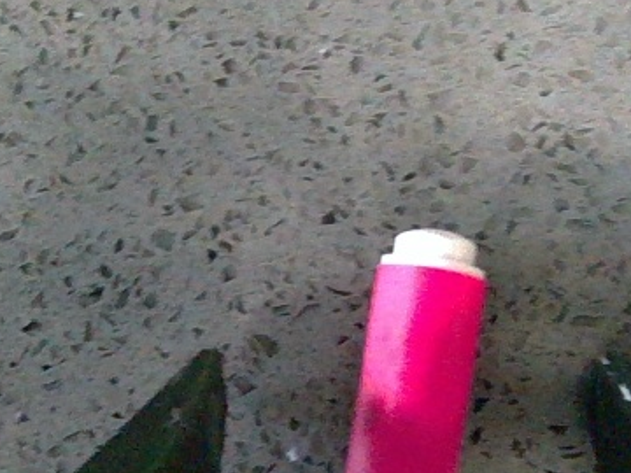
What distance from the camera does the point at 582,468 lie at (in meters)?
0.099

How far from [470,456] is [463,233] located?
1.28 inches

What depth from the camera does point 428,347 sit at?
92mm

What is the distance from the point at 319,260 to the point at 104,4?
2.27 inches

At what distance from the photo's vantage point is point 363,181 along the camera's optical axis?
0.355ft

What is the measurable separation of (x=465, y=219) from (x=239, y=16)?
5.0cm

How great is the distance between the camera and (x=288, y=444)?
0.105 m

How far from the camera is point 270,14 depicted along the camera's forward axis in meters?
0.114

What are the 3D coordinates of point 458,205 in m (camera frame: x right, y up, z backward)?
(0.022, 0.005, -0.106)

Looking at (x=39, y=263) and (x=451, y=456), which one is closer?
(x=451, y=456)

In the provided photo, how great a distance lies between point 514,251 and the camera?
0.104 m

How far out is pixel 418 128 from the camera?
0.108 m

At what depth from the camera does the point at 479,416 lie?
0.333ft

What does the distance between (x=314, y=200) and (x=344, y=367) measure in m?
0.026

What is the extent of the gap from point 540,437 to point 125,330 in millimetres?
65

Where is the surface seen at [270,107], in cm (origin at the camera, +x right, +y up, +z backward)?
(-0.7, 2.1, -11.2)

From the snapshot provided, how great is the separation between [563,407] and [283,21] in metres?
0.074

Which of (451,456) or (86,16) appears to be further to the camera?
(86,16)

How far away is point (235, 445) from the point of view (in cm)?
10.6

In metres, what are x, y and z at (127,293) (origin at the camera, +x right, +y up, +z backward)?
(-0.030, -0.009, -0.111)
